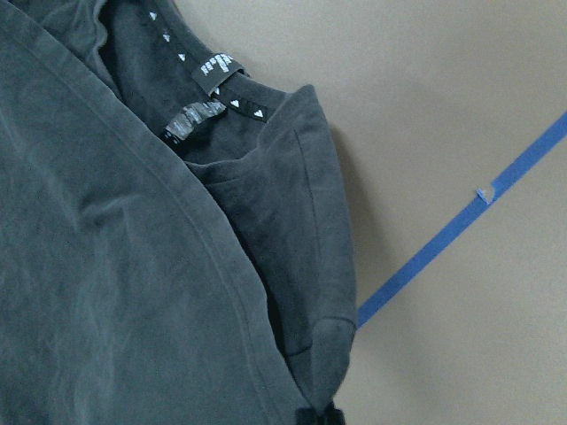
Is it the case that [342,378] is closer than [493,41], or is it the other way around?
[342,378]

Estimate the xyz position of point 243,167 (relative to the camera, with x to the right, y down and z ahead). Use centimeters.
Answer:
(-2.9, -3.0, 28.3)

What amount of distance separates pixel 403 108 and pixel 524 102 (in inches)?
2.78

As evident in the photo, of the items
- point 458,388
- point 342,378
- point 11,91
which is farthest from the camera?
point 11,91

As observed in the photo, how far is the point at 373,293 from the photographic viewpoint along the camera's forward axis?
0.279 metres

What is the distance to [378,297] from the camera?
0.278m

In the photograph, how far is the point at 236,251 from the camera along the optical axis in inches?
10.38

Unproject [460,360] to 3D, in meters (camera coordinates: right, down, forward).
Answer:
(0.115, 0.098, 0.268)

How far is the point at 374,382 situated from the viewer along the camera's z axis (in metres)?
0.284

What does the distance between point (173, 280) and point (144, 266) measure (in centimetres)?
2.6

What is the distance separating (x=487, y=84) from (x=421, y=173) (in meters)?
0.067

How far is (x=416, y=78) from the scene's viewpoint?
264 millimetres

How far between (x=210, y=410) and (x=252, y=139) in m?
0.180

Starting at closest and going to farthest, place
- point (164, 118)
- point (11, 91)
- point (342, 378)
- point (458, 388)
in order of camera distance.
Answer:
point (342, 378) → point (458, 388) → point (164, 118) → point (11, 91)

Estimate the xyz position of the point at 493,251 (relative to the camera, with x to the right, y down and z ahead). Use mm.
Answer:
(132, 25, 259)

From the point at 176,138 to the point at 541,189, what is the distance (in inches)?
9.51

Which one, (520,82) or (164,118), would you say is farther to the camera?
(164,118)

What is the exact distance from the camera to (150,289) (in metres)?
0.288

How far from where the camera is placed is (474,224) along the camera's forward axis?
0.855ft

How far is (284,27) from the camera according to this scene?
0.283 metres

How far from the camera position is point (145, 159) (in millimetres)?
299

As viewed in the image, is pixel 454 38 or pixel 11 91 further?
pixel 11 91

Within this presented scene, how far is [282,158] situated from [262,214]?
4.7 cm
